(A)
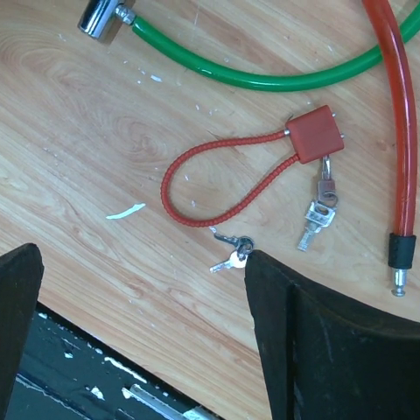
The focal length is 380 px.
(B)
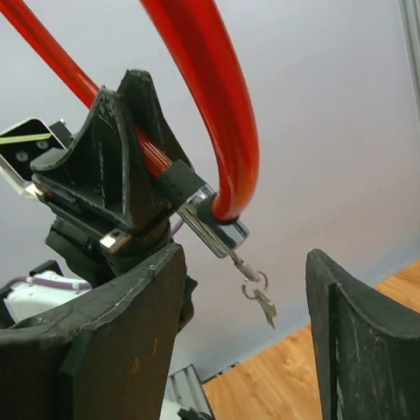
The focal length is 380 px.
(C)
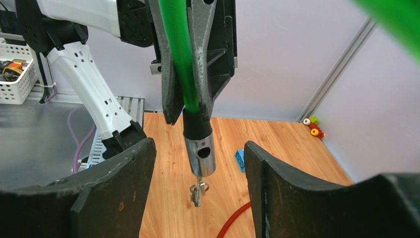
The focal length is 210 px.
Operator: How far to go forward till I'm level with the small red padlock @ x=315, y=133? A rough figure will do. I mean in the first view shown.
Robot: Around 13 cm
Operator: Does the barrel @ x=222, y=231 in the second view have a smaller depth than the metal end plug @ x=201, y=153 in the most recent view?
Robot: No
